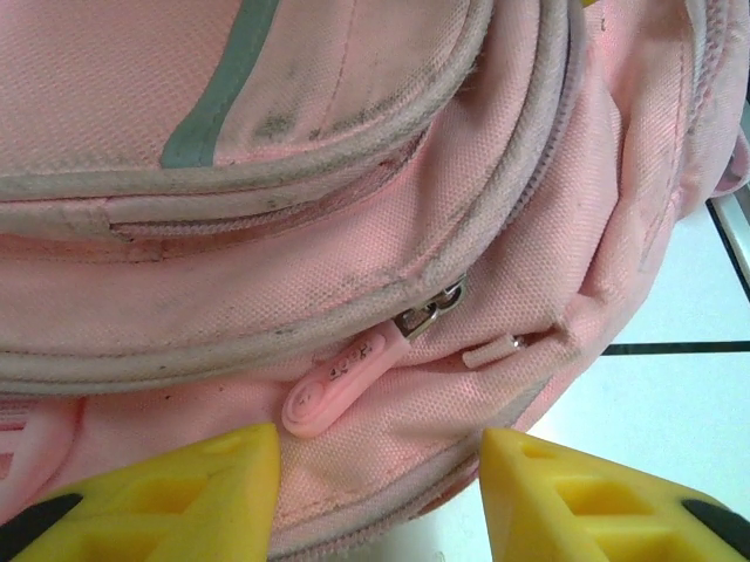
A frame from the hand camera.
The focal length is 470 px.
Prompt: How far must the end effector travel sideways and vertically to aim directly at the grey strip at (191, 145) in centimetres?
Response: It needs 3.4 cm to the left and 5.8 cm up.

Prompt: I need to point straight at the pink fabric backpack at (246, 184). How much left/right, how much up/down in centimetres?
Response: Needs 2.3 cm to the left and 5.2 cm up to point at the pink fabric backpack at (246, 184).

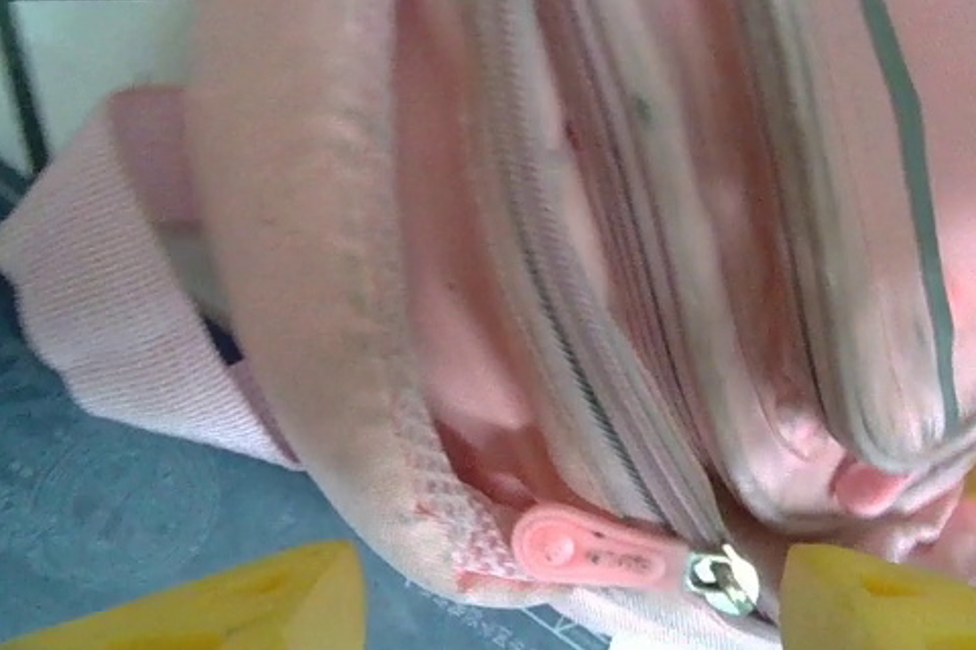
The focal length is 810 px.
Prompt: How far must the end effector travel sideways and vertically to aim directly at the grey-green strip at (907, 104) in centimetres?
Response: It needs 8.5 cm to the right and 2.5 cm up.

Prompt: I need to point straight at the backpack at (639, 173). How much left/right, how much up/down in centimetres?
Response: Needs 1.4 cm to the right and 2.2 cm up to point at the backpack at (639, 173).

